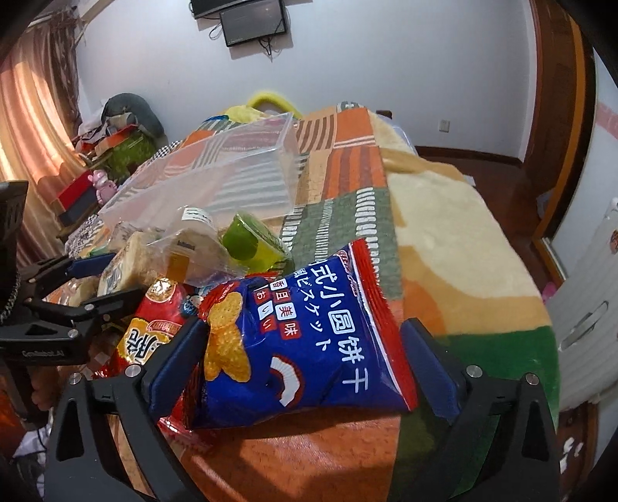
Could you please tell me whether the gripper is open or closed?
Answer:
The gripper is open, with its fingers spread apart.
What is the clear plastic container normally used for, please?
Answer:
Storing or holding things
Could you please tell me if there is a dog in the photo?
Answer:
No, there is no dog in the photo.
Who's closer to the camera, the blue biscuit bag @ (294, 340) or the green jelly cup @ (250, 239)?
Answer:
The blue biscuit bag.
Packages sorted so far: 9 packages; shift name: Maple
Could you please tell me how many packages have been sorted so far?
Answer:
So far, 9 packages have been sorted.
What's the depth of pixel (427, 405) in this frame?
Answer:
About 3.3 in.
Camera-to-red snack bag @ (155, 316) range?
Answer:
About 5.0 in.
